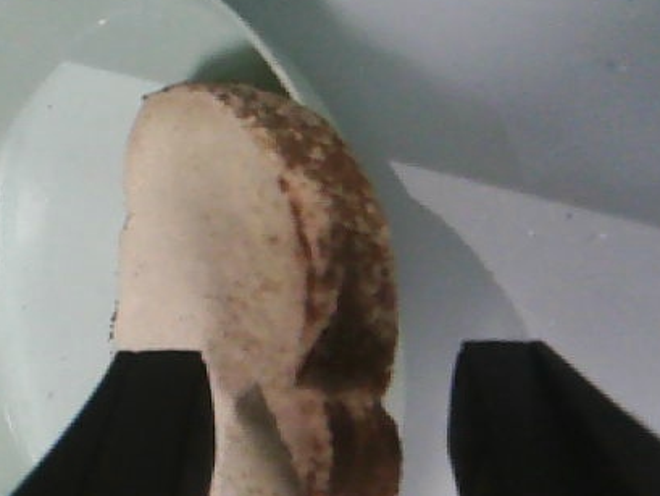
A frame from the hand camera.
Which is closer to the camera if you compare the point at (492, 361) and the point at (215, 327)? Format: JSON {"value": "point at (492, 361)"}
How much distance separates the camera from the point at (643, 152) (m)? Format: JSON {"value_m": 0.134}
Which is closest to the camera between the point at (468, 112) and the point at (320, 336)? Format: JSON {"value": "point at (320, 336)"}
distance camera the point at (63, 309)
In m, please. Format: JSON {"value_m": 0.250}
